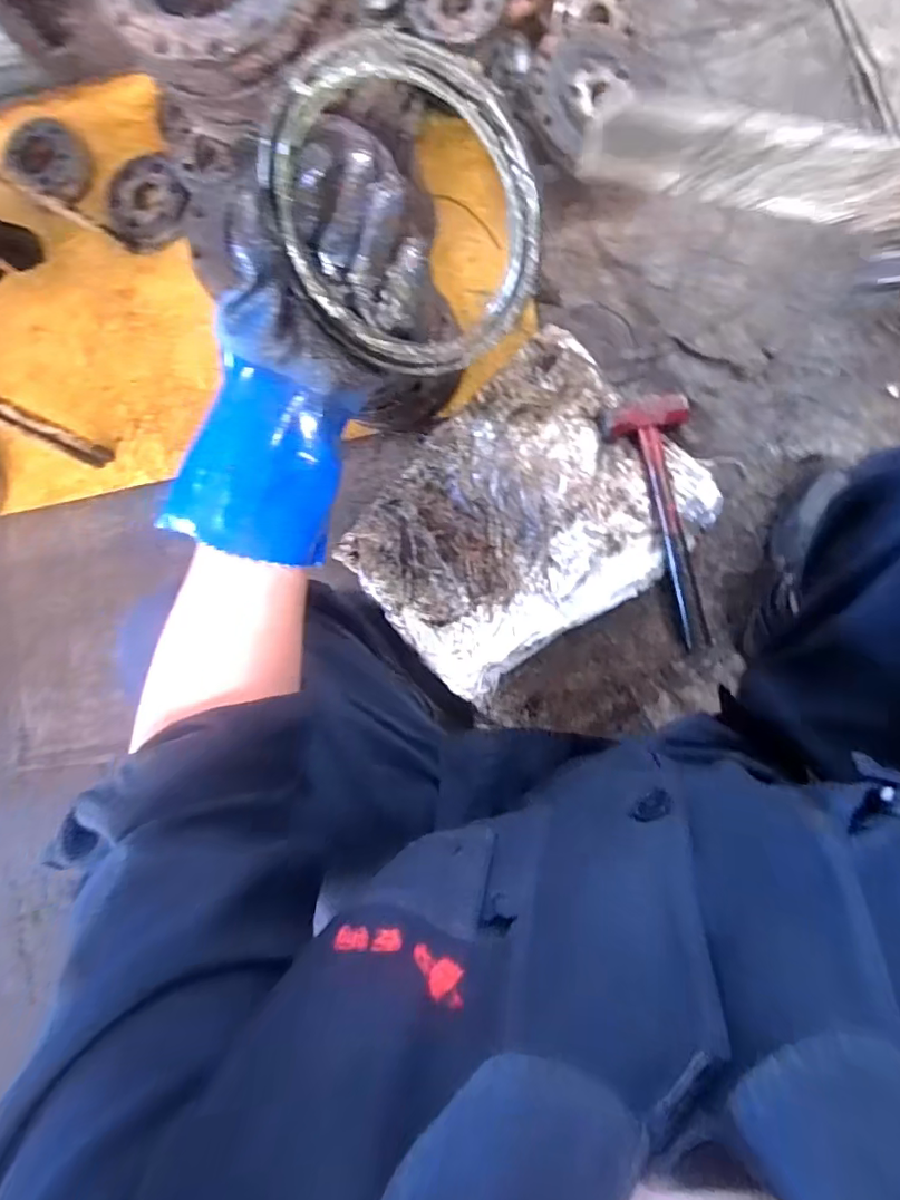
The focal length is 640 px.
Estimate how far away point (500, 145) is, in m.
0.330
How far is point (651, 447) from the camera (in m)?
0.793
